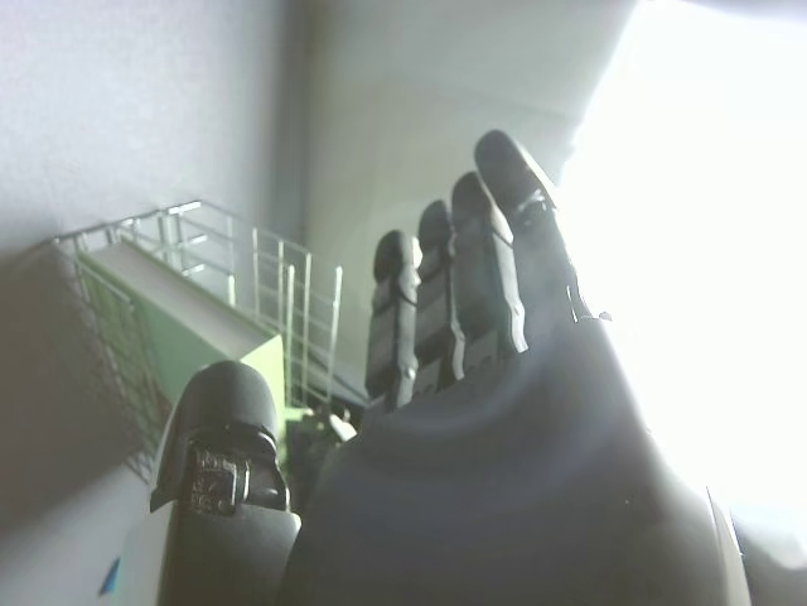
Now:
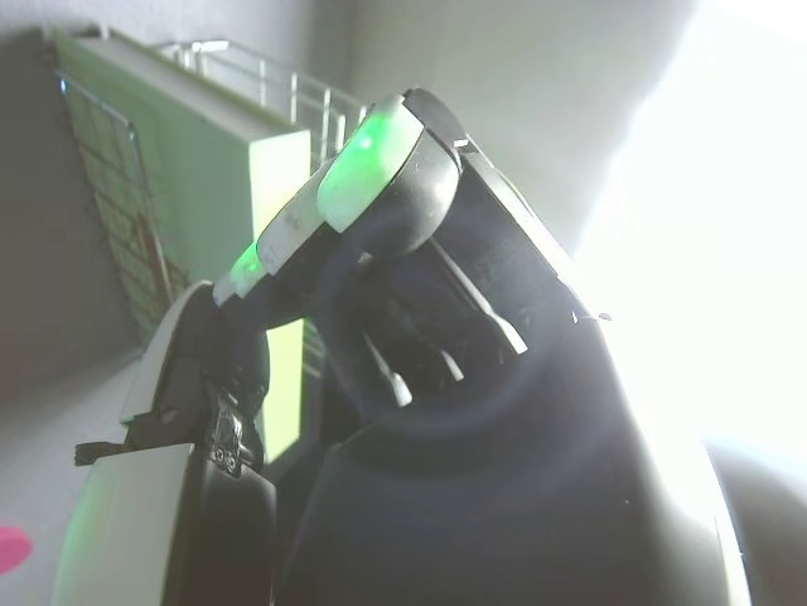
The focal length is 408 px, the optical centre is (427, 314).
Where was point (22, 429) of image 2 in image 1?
[27, 537]
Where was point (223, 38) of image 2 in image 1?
[197, 199]
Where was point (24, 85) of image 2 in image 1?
[43, 264]
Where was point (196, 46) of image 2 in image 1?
[175, 210]
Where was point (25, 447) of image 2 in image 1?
[29, 553]
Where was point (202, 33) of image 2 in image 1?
[180, 194]
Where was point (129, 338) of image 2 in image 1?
[121, 444]
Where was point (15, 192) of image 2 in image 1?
[33, 342]
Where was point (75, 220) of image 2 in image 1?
[78, 355]
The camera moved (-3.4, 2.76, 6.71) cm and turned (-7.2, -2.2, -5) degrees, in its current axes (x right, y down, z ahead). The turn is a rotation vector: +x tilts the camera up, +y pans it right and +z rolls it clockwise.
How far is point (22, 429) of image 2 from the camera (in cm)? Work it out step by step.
Match in image 1: (27, 537)
Lens distortion: too large to triangulate
Estimated depth: about 29.6 cm
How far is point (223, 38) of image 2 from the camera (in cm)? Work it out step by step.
Match in image 1: (197, 199)
Lens distortion: small
With the camera's turn undone = (197, 199) rotated by (7.2, 2.2, 5) degrees = (220, 125)
Disparity in y = 125 - 38 = 87 px
Pixels from centre = 125 - 314 = -189 px
Depth = (focal length * move down - pixels from centre * move ahead) / disparity = (408 * 2.76 - (-189) * 6.71) / 87 = (1126.08 - (-1268.19)) / 87 = 2394.27 / 87 = 27.5 cm
